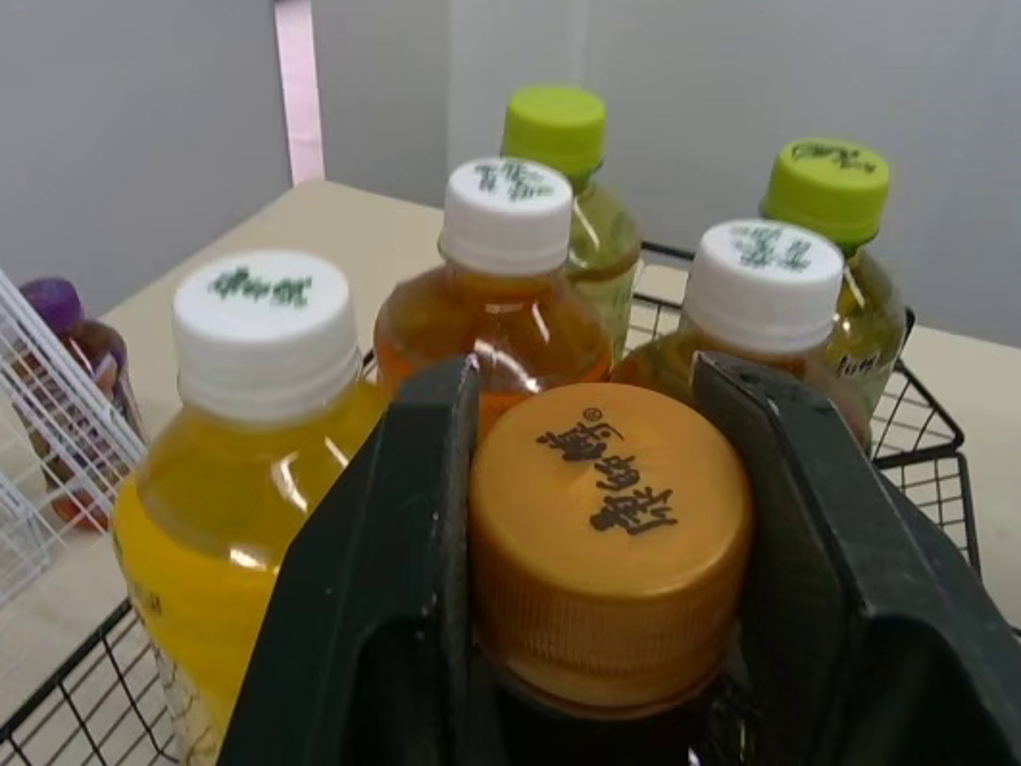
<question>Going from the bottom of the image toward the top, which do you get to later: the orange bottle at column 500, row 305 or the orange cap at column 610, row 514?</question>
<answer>The orange bottle.</answer>
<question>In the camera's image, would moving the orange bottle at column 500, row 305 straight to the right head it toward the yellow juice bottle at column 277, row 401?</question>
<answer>No.</answer>
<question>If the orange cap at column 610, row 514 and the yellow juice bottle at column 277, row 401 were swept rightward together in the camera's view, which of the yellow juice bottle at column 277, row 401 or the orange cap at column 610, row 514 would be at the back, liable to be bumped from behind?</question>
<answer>The yellow juice bottle.</answer>
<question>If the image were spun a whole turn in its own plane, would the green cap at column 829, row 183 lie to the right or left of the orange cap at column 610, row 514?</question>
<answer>Right.</answer>
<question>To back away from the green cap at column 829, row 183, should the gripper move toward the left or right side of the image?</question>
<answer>Left.</answer>
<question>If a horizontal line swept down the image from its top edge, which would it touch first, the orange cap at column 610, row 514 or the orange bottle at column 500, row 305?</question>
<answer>The orange bottle.</answer>
